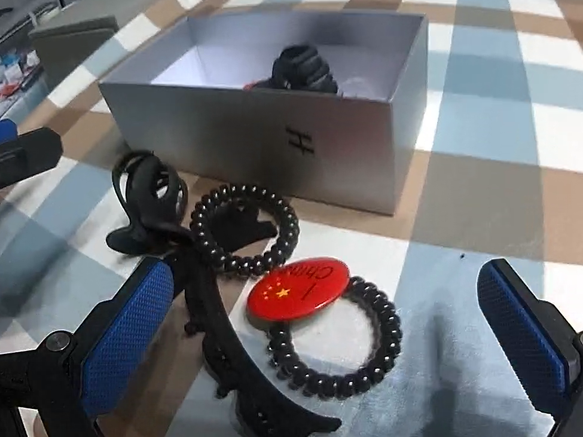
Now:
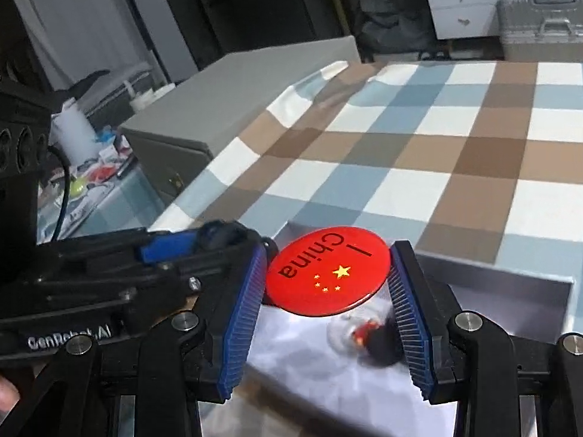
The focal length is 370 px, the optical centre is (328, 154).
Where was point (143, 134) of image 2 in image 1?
[52, 31]
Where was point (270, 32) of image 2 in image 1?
out of view
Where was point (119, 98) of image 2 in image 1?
[22, 30]
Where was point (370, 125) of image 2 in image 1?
[261, 1]
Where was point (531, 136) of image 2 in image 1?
[404, 0]
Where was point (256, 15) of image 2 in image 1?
out of view
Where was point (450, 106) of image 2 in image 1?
out of view
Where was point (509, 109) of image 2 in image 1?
out of view
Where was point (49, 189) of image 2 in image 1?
out of view
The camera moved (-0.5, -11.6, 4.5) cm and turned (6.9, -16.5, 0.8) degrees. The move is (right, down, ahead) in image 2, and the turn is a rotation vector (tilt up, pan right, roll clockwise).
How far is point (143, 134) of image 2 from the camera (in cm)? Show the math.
Match in image 1: (52, 31)
Lens distortion: too large to triangulate
Depth: about 62.9 cm
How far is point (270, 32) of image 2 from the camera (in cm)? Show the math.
Match in image 1: out of view, so can't triangulate
Depth: about 216.8 cm
